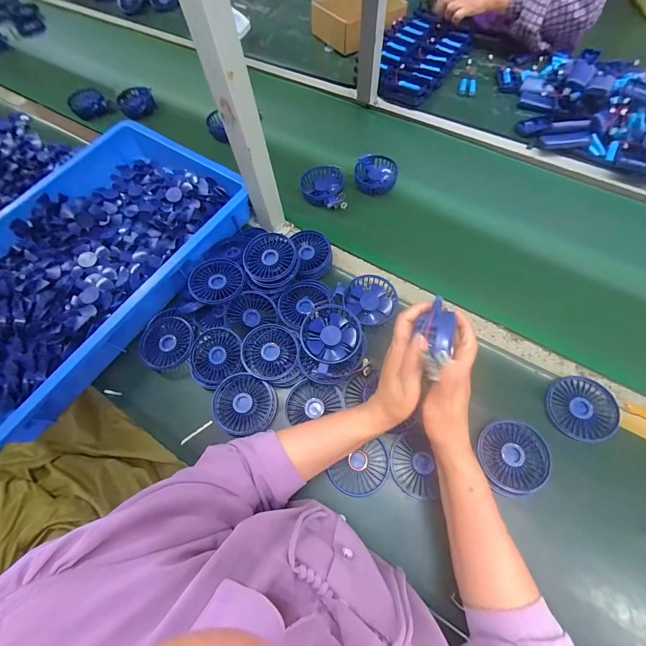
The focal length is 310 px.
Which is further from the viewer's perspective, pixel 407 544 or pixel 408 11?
pixel 408 11

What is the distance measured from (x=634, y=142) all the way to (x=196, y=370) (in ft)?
3.001

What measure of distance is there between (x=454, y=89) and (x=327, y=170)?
16.37 inches

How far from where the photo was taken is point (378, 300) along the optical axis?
1.715ft

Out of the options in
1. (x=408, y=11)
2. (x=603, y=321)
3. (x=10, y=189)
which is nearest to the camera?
(x=603, y=321)

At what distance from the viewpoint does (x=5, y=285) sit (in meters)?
0.501

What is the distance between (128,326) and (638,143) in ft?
3.223

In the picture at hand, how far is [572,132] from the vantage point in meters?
0.630

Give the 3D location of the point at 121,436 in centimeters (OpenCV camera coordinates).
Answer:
(-73.8, 41.6, 115.1)

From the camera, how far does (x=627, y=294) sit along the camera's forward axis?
53.8 centimetres

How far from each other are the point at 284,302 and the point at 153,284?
0.207m

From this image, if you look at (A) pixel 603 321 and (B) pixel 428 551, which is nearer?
(B) pixel 428 551

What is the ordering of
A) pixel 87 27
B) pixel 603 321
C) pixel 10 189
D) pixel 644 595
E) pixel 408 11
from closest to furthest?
pixel 644 595 < pixel 603 321 < pixel 10 189 < pixel 408 11 < pixel 87 27

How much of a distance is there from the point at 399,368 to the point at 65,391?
488 mm

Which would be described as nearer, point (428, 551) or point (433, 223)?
point (428, 551)

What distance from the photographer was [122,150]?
643 mm

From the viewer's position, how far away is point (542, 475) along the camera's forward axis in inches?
15.93

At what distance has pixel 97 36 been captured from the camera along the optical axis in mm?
1023

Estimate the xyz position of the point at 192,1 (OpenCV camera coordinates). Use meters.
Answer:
(-0.130, -0.320, 0.314)

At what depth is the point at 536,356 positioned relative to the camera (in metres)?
0.479

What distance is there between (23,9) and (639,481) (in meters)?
1.972

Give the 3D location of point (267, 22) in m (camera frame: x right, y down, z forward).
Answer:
(-0.163, -0.886, 0.929)

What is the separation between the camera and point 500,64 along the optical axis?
2.573 ft
